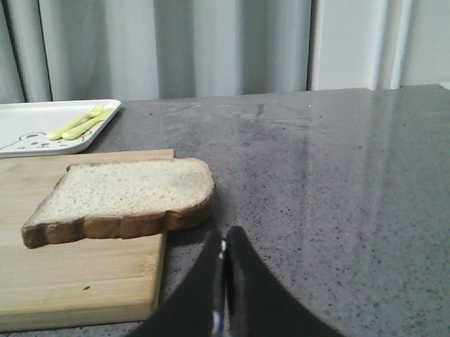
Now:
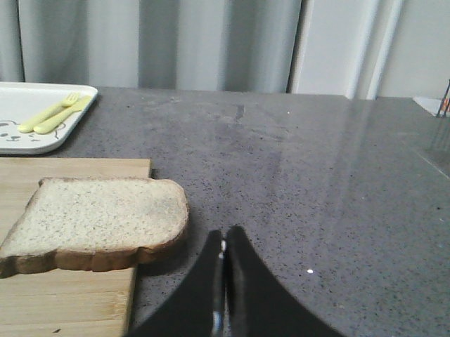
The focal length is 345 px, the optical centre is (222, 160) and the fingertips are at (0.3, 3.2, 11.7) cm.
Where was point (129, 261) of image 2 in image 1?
[157, 227]
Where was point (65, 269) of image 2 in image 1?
[93, 238]
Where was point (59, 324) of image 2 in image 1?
[89, 283]
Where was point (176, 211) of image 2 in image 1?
[202, 182]
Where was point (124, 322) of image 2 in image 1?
[155, 279]
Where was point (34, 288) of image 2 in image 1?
[64, 255]
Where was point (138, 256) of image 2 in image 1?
[166, 222]
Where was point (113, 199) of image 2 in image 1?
[138, 176]
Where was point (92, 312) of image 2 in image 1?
[122, 271]
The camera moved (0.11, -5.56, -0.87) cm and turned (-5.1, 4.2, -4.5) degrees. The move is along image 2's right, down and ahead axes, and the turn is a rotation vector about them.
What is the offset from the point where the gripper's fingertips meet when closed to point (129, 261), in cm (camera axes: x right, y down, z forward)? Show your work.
In image 1: (157, 227)
Lens distortion: small
Without the rotation = (157, 227) rotated by (5.1, -4.2, 4.5) degrees = (127, 190)
Shift in y = 190 - 261 = -71 px
Pixels from centre = 190 - 160 = 30 px
Depth = (focal length * move down - pixels from centre * move ahead) / shift = (345 * (-5.56) - 30 * (-0.87)) / (-71) = (-1918.2 - (-26.1)) / (-71) = -1892.1 / (-71) = 26.6 cm
Right of the camera = (x - centre x) * depth / focal length = (129 - 222) * 26.6 / 345 = -7.2 cm
Down from the camera = (y - centre y) * depth / focal length = (261 - 160) * 26.6 / 345 = 7.8 cm
Offset = (right, down, depth) - fingertips = (-7.2, 7.8, 26.6) - (0.3, 3.2, 11.7) = (-7.5, 4.6, 14.9) cm
Between the fingers? no
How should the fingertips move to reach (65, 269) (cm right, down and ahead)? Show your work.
In image 1: (93, 238)
Lens distortion: small
Without the rotation = (93, 238) rotated by (5.1, -4.2, 4.5) degrees = (61, 197)
Shift in y = 197 - 269 = -72 px
Pixels from centre = 197 - 160 = 37 px
Depth = (focal length * move down - pixels from centre * move ahead) / shift = (345 * (-5.56) - 37 * (-0.87)) / (-72) = (-1918.2 - (-32.19)) / (-72) = -1886.01 / (-72) = 26.2 cm
Right of the camera = (x - centre x) * depth / focal length = (65 - 222) * 26.2 / 345 = -11.9 cm
Down from the camera = (y - centre y) * depth / focal length = (269 - 160) * 26.2 / 345 = 8.3 cm
Offset = (right, down, depth) - fingertips = (-11.9, 8.3, 26.2) - (0.3, 3.2, 11.7) = (-12.2, 5.1, 14.5) cm
Between the fingers? no
